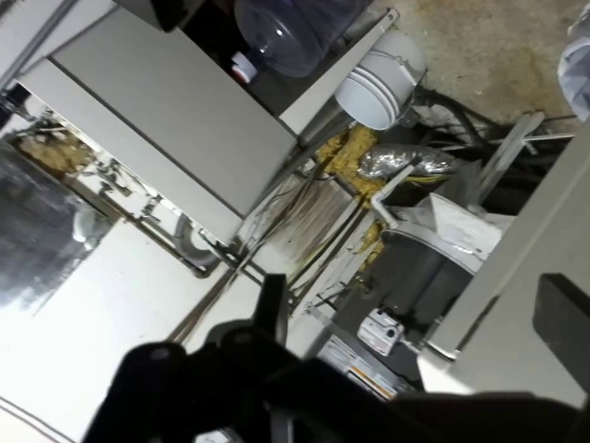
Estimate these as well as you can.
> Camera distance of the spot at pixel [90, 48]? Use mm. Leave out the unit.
1120
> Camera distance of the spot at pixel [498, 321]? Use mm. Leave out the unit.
470
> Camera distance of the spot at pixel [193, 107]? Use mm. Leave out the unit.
1198
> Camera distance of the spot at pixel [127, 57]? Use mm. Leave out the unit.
1153
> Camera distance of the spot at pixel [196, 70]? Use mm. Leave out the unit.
1214
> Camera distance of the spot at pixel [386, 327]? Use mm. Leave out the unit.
1305
